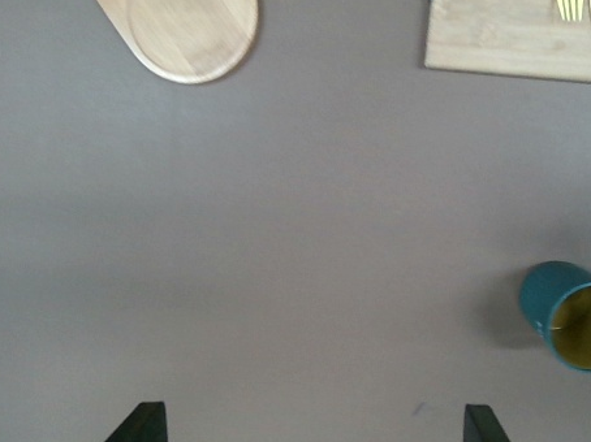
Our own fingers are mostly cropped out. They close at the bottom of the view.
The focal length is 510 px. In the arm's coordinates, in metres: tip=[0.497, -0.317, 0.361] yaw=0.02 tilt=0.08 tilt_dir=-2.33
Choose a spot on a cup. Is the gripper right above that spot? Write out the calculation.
Cup: pixel (586, 317)
Spot straight below the gripper: (356, 250)
Error right in the image ≈ 0.235 m
Error up in the image ≈ -0.068 m
Image right, in the arm's axes = (cos(yaw), sin(yaw)) = (cos(0.02), sin(0.02)) = (1.000, 0.020)
Image up, in the arm's axes = (-sin(yaw), cos(yaw)) = (-0.020, 1.000)
Move = error right * image right + error up * image up = 0.235 * (1.000, 0.020) + (-0.068) * (-0.020, 1.000) = (0.236, -0.063) m
Goal = tip + move = (0.497, -0.317) + (0.236, -0.063) = (0.733, -0.380) m
Length of the move = sqrt(0.236^2 + (-0.063)^2) = 0.244 m
Lined up (within 0.02 m)? 0.244 >= 0.02, so no
